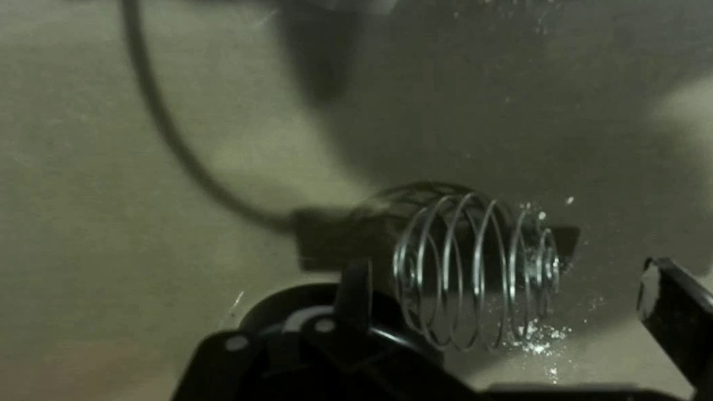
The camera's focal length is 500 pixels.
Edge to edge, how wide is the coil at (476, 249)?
Around 6.7 centimetres
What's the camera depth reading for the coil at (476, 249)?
Around 18.9 centimetres
